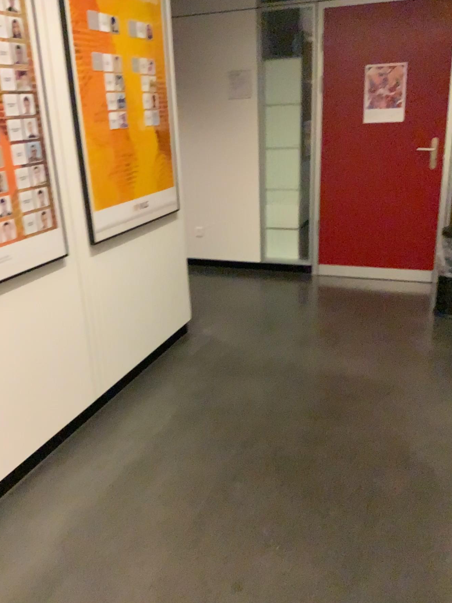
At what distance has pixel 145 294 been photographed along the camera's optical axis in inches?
123

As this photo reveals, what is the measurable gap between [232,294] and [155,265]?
1286 millimetres

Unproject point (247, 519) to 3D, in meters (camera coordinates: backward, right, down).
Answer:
(-2.01, 0.08, 0.80)

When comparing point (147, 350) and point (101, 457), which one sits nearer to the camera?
point (101, 457)

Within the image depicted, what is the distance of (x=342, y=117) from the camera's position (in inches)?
171

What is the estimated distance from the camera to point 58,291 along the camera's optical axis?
238cm

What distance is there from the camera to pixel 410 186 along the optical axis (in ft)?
14.2

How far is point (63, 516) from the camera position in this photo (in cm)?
206

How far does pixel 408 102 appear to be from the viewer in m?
4.12

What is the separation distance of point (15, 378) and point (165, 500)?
0.76 meters

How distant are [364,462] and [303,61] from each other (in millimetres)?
3308

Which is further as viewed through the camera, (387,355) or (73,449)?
(387,355)

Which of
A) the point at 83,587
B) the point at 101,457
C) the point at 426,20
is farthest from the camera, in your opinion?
the point at 426,20

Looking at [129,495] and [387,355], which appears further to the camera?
[387,355]

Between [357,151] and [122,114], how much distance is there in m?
2.33

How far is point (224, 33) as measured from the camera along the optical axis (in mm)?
4456

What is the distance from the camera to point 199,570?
5.90 feet

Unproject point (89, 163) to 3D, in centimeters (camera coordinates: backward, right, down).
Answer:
(-250, -63, -63)

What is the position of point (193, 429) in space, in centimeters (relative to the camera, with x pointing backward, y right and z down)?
(-259, -15, 60)

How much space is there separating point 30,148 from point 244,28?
9.63 feet

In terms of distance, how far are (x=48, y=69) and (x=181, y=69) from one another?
109 inches

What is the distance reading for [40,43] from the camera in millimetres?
2130

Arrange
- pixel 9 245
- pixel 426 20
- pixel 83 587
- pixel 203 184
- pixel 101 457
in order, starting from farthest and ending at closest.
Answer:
pixel 203 184, pixel 426 20, pixel 101 457, pixel 9 245, pixel 83 587
